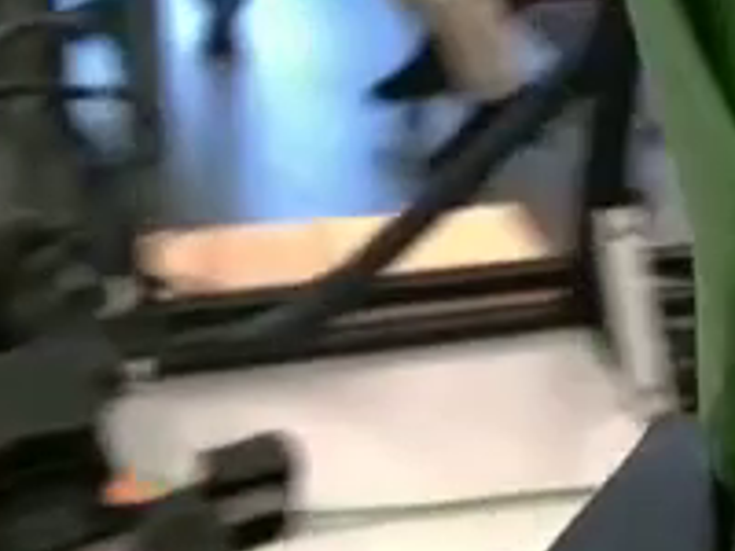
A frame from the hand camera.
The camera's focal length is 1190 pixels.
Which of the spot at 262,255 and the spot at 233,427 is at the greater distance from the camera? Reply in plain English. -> It would be the spot at 262,255.
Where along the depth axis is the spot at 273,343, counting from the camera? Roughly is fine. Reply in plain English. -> 89 centimeters.
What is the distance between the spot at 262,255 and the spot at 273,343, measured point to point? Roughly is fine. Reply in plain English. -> Around 13 centimeters, point to point.
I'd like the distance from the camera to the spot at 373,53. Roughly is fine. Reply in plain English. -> Close to 348 centimeters.
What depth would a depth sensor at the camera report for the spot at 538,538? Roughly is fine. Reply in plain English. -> The camera is 74 centimeters from the spot at 538,538.
